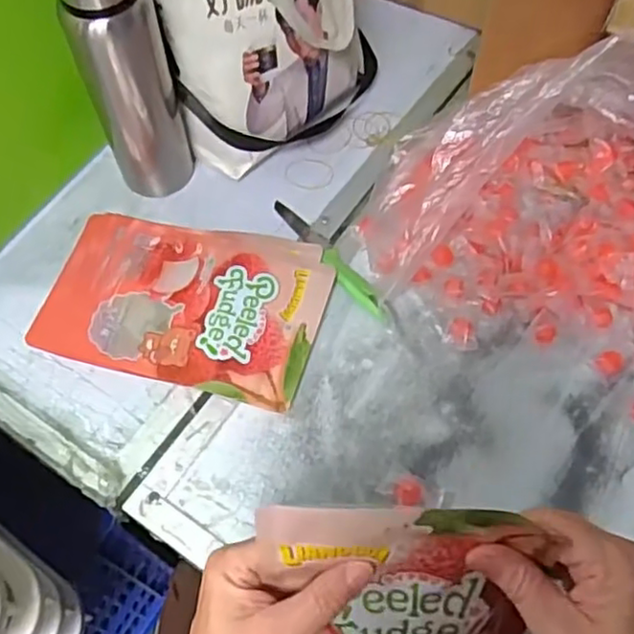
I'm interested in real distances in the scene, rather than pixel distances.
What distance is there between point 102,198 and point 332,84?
274mm

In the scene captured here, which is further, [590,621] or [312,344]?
[312,344]

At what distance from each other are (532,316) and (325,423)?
21.5 cm

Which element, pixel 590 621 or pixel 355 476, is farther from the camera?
pixel 355 476

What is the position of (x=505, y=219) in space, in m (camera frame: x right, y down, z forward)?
(0.184, -0.095, 0.649)

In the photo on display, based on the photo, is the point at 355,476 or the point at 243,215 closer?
the point at 355,476

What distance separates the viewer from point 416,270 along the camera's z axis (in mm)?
629

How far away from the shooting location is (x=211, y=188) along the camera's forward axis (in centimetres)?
71.6

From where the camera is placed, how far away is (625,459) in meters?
0.55

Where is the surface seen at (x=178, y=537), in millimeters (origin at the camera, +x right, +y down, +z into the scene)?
(-111, 176, 530)

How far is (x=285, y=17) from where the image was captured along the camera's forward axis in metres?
0.60

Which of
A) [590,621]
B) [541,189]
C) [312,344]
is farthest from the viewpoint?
[541,189]

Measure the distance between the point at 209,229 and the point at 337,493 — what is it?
302mm

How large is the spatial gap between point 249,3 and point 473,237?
0.994 feet

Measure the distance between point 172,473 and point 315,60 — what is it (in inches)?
16.32

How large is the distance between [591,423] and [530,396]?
0.06m

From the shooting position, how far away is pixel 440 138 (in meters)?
0.62

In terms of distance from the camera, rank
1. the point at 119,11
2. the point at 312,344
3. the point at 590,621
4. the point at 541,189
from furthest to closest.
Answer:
1. the point at 541,189
2. the point at 312,344
3. the point at 119,11
4. the point at 590,621

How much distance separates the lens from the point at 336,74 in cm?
69.9

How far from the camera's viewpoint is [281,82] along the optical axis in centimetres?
65.1

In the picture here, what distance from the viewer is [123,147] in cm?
66.0

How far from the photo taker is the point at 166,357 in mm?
605

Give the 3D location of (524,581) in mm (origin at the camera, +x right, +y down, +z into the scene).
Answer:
(104, 133, 333)
